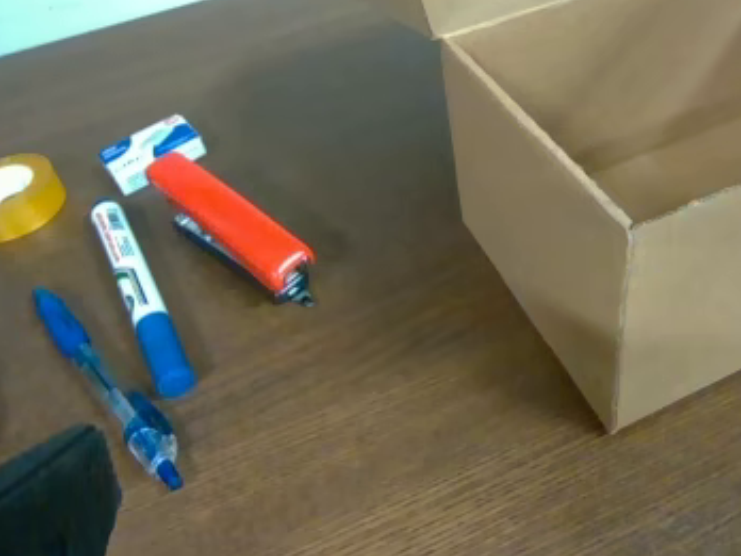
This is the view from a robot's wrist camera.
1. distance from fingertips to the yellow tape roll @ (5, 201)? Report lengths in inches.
The yellow tape roll @ (5, 201) is 14.4 inches away.
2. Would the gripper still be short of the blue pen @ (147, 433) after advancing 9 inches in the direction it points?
No
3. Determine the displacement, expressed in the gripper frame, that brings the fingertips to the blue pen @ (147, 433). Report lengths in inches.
The hand-frame displacement from the fingertips to the blue pen @ (147, 433) is 4.6 inches to the left, 4.6 inches down and 5.0 inches forward.
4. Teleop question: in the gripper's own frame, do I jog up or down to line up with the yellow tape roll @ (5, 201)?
To aim directly at the yellow tape roll @ (5, 201), the end effector must shift, in its own frame, down.
